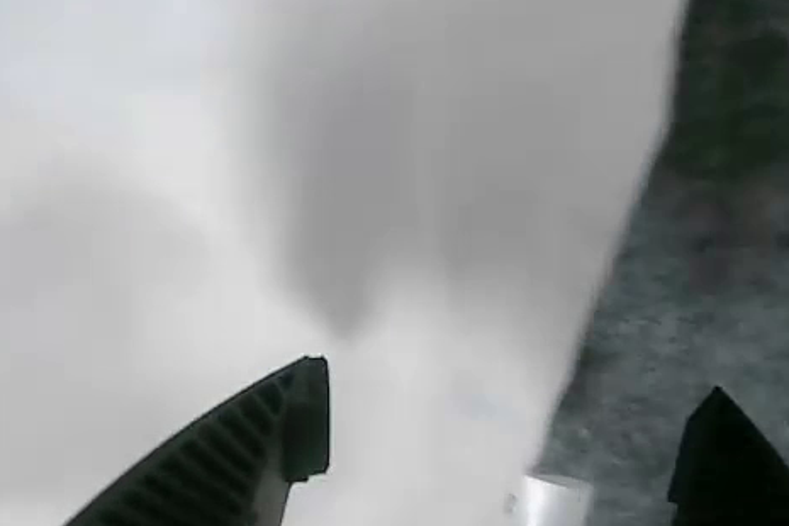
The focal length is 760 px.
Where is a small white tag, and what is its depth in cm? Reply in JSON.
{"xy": [550, 509], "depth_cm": 15.5}
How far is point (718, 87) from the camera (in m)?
0.129
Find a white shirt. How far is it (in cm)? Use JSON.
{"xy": [212, 139], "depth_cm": 14.4}
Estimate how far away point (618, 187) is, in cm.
13.6
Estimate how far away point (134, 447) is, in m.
0.166
